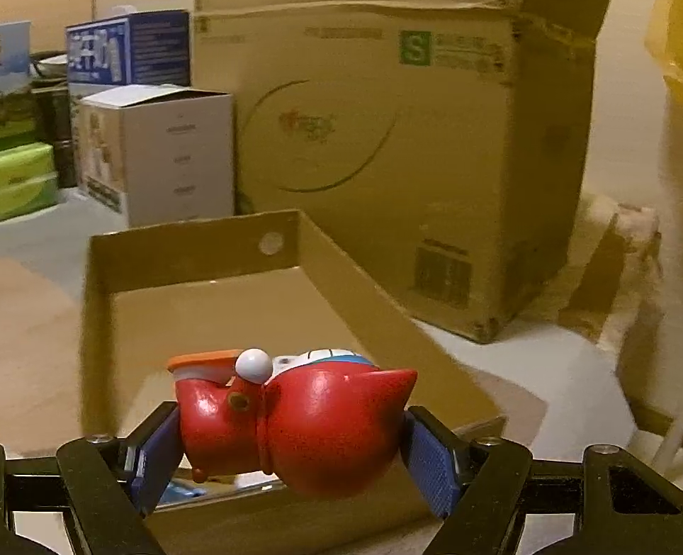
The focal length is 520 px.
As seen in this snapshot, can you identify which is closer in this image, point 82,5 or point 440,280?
point 440,280

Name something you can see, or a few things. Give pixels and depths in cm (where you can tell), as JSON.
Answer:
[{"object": "big carton", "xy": [387, 139], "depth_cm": 43.4}, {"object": "shallow cardboard tray", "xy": [97, 309]}]

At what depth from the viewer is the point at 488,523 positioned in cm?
6.8

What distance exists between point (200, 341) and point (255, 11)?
32.8 cm

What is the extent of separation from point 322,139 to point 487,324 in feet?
0.730

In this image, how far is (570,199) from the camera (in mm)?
544

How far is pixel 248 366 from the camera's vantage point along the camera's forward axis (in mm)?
120

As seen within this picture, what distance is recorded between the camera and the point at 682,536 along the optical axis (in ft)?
0.189

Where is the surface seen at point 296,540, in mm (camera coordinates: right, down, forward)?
(-20, 129, 238)

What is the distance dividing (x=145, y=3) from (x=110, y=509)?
6.168 feet

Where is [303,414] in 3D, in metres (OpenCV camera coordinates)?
(-0.008, 0.031, 0.118)

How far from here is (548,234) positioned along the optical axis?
50.7cm

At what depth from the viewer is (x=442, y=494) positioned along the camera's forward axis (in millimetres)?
98

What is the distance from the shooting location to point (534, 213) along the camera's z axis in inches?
17.72

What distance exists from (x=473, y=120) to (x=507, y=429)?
225mm

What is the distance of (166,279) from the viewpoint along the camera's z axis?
0.498 metres

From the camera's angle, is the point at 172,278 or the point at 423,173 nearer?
the point at 423,173

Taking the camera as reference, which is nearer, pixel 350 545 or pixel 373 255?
pixel 350 545
